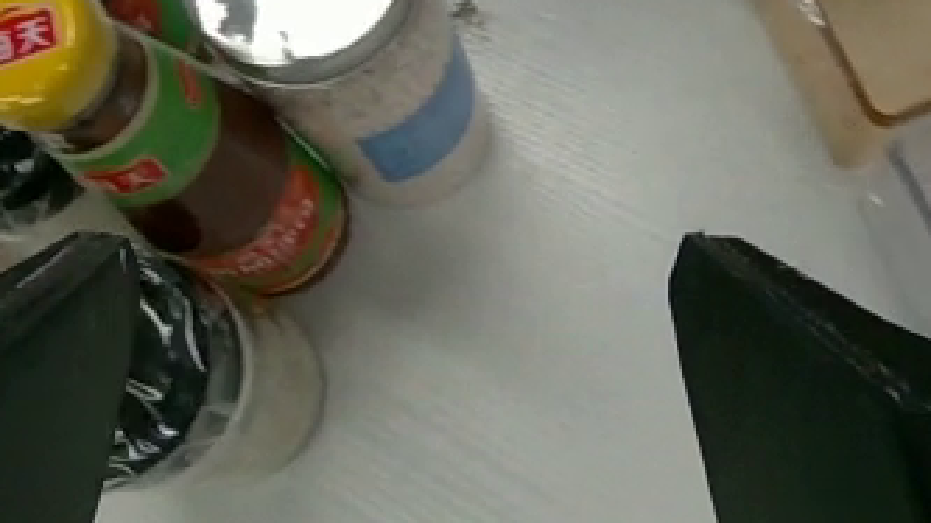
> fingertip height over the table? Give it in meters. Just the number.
0.23
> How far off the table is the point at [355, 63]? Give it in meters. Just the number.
0.14
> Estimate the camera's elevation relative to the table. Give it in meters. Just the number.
0.38
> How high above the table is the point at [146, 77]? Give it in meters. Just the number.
0.16
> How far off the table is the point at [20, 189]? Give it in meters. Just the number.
0.11
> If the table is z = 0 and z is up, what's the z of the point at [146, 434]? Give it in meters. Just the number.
0.11
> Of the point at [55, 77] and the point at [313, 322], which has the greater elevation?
point at [55, 77]
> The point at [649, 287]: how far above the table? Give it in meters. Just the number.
0.00
